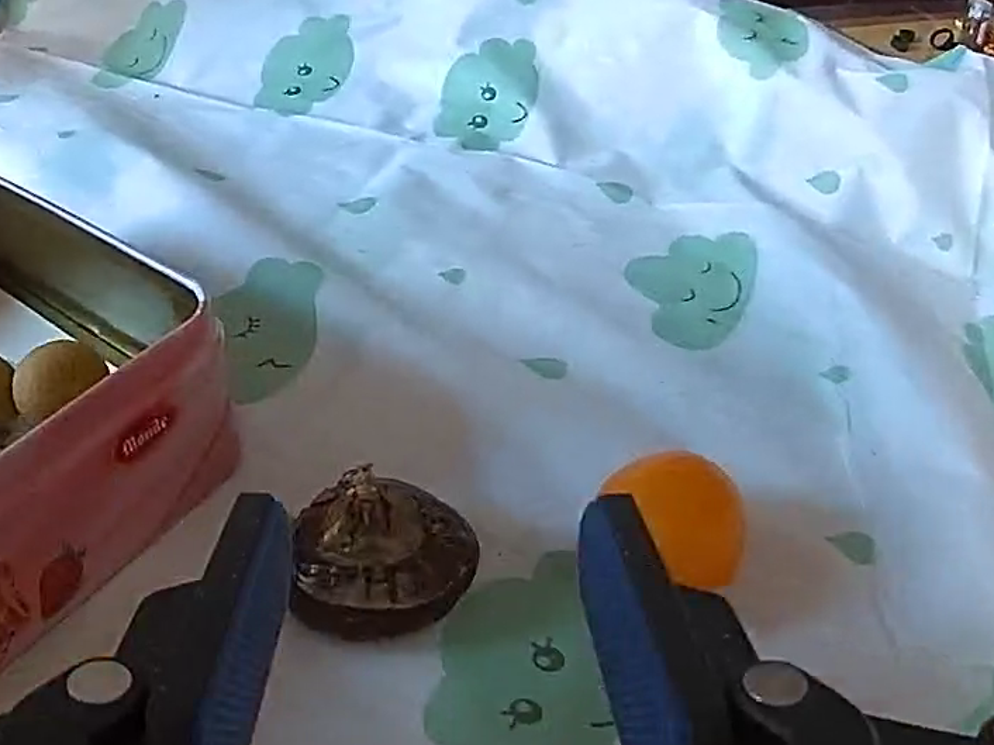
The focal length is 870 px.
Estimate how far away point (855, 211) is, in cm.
31.3
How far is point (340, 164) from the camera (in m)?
0.344
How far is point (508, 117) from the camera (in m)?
0.360
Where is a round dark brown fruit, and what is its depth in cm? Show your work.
Location: (383, 554)
Edge pixels: (346, 637), (412, 484)
Span in the image = √((412 - 346)² + (637 - 484)²) = 167 px
Real span ≈ 3.5 cm
Depth = focal length × real span / span in the image = 870 × 3.5 / 167 = 18.2 cm
